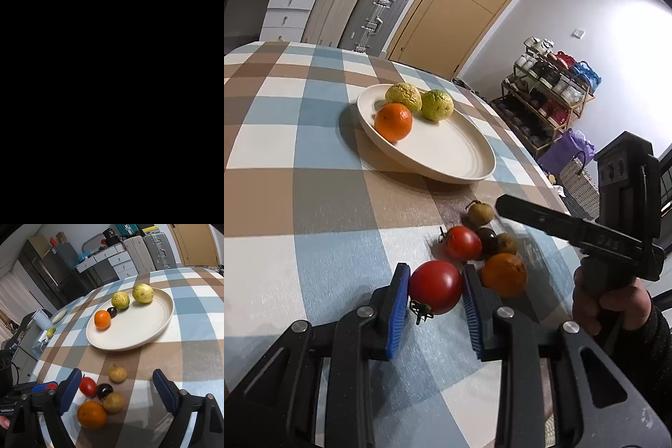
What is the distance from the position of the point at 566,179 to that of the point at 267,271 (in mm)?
1270

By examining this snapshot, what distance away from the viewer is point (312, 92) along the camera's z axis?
209 millimetres

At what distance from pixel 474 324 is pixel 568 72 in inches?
69.83

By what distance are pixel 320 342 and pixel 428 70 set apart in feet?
8.81

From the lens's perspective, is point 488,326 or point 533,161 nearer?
point 488,326

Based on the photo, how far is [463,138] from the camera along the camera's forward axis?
32.6 cm

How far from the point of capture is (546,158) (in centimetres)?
142.3

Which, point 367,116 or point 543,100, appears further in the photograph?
point 543,100

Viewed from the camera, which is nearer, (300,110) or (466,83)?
(300,110)

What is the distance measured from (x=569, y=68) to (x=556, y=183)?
928 mm

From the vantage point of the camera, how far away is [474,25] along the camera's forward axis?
1.66 meters

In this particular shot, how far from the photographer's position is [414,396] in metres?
0.11

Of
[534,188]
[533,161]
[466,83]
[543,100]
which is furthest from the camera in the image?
[466,83]

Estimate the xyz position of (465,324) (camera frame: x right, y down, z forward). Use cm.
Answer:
(1.5, 7.8, 16.0)

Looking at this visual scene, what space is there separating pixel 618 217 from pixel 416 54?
8.148ft

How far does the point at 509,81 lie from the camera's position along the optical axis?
4.953ft

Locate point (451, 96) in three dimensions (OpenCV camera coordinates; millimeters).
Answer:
(11, -300, 458)

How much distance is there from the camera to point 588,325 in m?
0.17

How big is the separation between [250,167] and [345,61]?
338 millimetres

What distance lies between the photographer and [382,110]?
201mm

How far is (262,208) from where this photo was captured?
0.12m

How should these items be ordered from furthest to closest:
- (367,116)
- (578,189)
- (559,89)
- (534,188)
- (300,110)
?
(559,89), (578,189), (534,188), (367,116), (300,110)

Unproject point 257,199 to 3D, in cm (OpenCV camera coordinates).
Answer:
(-13.9, -1.6, 11.5)
